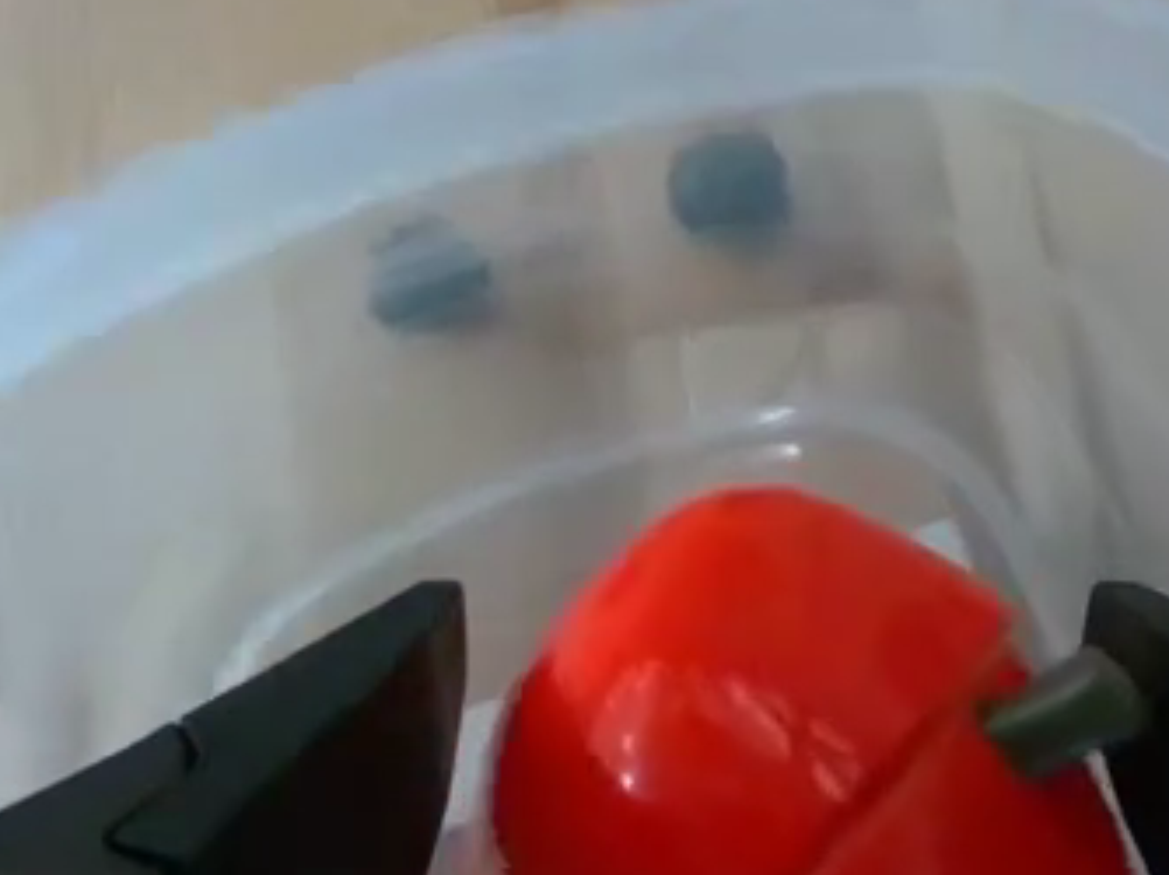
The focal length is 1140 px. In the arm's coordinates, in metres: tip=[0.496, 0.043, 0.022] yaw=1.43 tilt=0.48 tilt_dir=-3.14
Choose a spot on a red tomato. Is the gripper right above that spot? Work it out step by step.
Red tomato: pixel (792, 768)
Spot straight below the gripper: (803, 641)
Offset right in the picture: about -0.001 m
Offset up in the picture: about -0.007 m
Picture right, in the arm's axes = (cos(yaw), sin(yaw)) = (cos(1.43), sin(1.43)) = (0.140, 0.990)
Picture up, in the arm's axes = (-sin(yaw), cos(yaw)) = (-0.990, 0.140)
Move = offset right * picture right + offset up * picture up = -0.001 * (0.140, 0.990) + (-0.007) * (-0.990, 0.140) = (0.007, -0.002) m
Target = tip + move = (0.496, 0.043) + (0.007, -0.002) = (0.503, 0.041) m
Length of the move = sqrt(0.007^2 + (-0.002)^2) = 0.007 m
Lined up (within 0.02 m)? 0.007 < 0.02, so yes
